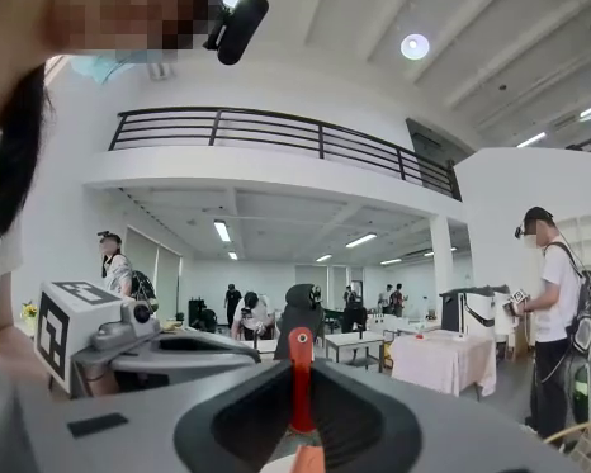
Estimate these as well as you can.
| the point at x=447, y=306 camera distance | 1.91 m |
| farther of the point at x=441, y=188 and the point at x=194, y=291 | The point at x=194, y=291 |
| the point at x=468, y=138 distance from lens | 4.07 m |
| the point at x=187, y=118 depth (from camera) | 2.40 m |
